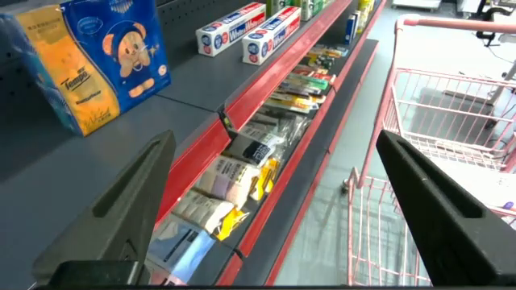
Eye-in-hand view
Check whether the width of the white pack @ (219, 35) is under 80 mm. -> Yes
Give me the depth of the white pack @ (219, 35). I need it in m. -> It's 0.499 m away.
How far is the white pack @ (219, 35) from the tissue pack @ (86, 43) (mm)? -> They're about 254 mm apart.
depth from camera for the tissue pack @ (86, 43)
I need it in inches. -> Approximately 11.8 in.
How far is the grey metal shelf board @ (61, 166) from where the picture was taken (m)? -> Looks like 0.308 m.
